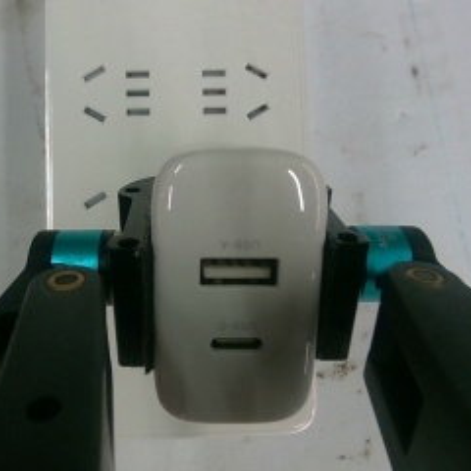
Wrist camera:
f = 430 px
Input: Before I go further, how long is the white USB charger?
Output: Roughly 57 millimetres at its longest.
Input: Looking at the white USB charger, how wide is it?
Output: 32 millimetres, roughly.
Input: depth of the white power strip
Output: Somewhere near 142 millimetres.
